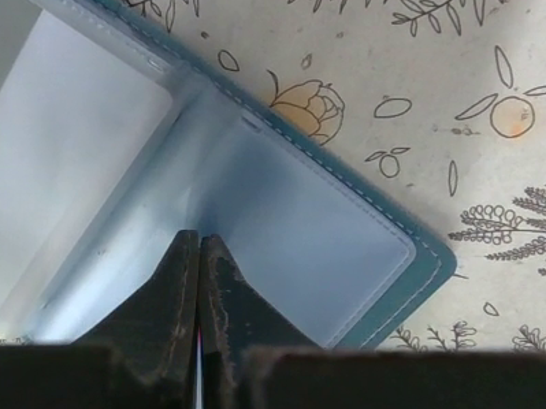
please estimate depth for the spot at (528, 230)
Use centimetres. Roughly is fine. Somewhere near 15 cm.
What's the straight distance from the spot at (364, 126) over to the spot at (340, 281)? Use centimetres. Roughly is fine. That's roughly 4 cm.
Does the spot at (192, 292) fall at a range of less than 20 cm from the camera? Yes
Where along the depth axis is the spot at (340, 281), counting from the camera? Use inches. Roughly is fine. Maybe 6 in.
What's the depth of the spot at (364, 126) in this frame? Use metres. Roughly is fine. Depth: 0.14 m.
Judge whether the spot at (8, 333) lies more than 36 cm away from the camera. No
